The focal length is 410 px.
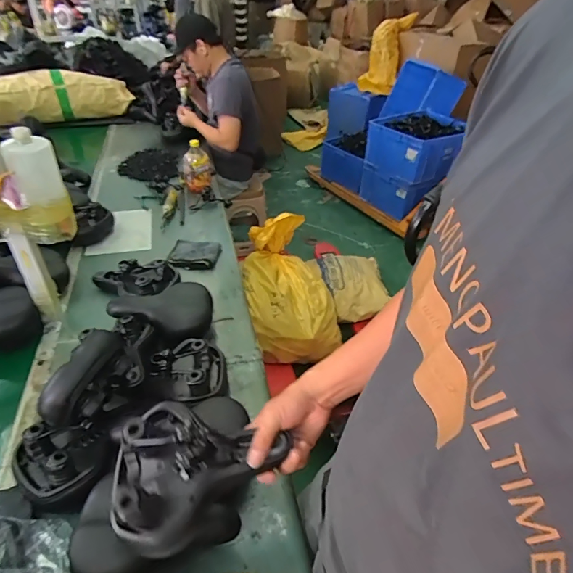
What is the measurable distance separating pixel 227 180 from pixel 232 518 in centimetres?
182.8

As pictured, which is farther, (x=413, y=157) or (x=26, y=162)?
(x=413, y=157)

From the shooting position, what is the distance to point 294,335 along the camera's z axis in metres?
1.748

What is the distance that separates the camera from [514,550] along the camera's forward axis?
18.9cm

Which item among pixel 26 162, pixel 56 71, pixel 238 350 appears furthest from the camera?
pixel 56 71

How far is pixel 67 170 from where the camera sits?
1598 millimetres

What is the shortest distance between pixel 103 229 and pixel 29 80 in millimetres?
1456

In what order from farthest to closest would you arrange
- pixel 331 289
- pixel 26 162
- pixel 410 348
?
pixel 331 289, pixel 26 162, pixel 410 348

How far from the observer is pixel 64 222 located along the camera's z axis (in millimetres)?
950

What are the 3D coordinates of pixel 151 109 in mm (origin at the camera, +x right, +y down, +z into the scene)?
(-769, -1013, 2334)

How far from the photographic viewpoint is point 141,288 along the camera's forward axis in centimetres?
110.5

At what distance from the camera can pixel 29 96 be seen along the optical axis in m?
2.144

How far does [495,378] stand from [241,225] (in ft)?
8.067

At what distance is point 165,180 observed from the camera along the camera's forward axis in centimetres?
170.4

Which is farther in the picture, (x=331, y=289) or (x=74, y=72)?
(x=74, y=72)

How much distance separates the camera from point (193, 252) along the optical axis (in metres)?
1.341

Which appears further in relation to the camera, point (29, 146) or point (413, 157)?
point (413, 157)

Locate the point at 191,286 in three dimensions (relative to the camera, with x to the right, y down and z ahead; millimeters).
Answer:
(-249, -1, 1075)

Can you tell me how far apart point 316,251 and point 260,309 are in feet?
3.347

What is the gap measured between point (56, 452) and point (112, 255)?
2.511 feet

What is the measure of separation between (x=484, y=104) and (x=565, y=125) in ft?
0.346

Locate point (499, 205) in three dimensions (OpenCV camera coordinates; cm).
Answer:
(12.3, -4.7, 23.6)

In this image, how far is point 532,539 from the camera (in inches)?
7.20
